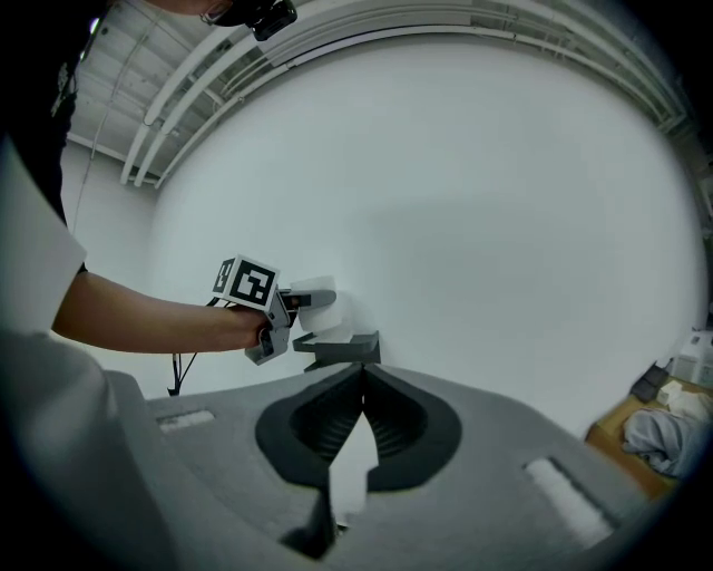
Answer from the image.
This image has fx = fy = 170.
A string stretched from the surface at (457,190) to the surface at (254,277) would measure 0.469 m.
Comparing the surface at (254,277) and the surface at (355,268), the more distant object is the surface at (355,268).
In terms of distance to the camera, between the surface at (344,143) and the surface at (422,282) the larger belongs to the surface at (344,143).
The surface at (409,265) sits 0.375 m from the camera.
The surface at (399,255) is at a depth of 0.382 m.
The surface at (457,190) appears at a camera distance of 0.351 m.
